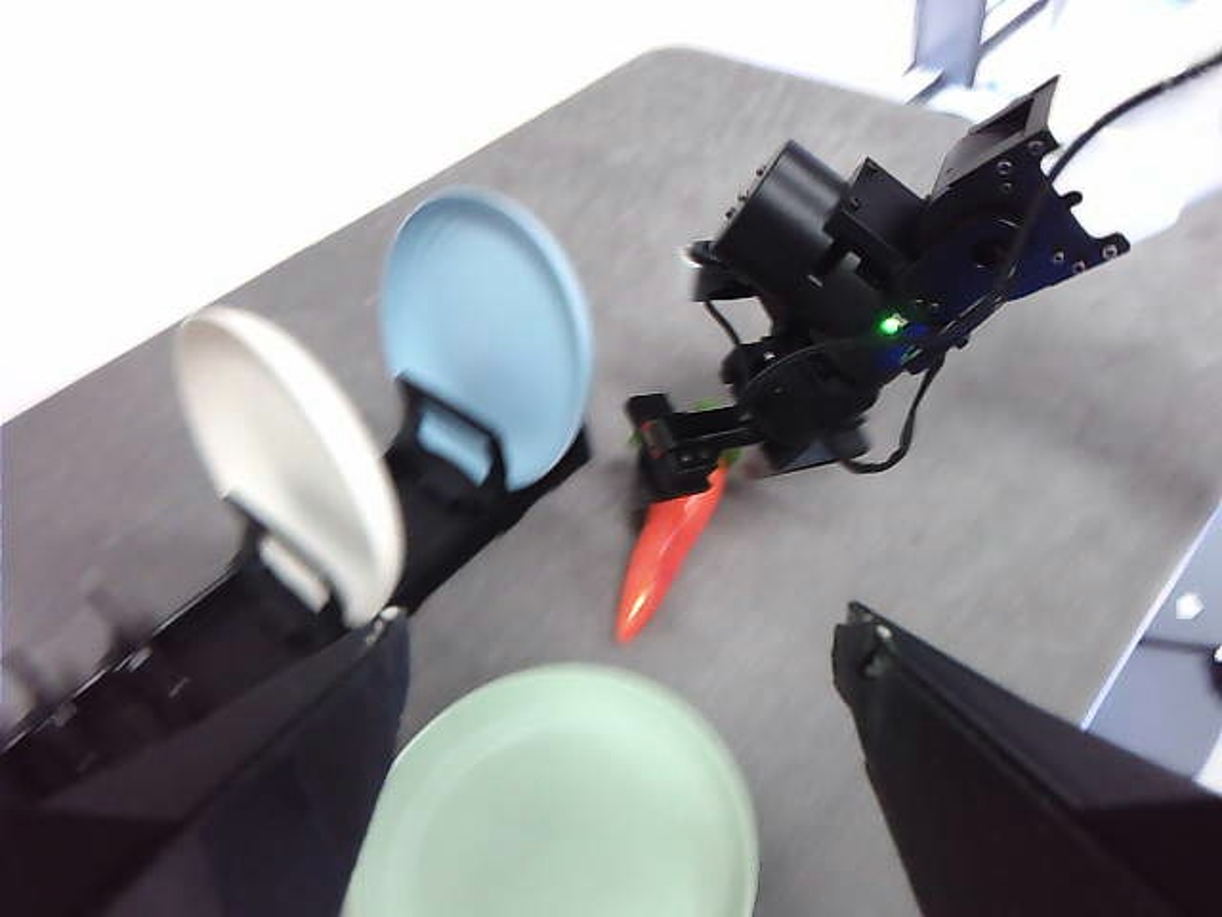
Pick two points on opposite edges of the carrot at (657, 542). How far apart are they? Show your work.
Physical size ≈ 3.2 cm
Opposite edges: (641, 533), (684, 558)
Size in the image = sqrt((684 - 641)^2 + (558 - 533)^2) = 50 px
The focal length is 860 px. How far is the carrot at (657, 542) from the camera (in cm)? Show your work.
Depth = focal length * physical size / size in the image = 860 * 3.2 / 50 = 55.0 cm
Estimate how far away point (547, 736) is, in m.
0.495
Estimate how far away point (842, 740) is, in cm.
48.1
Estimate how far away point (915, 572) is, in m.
0.548
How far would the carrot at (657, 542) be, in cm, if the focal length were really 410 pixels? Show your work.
Depth = focal length * physical size / size in the image = 410 * 3.2 / 50 = 26.2 cm
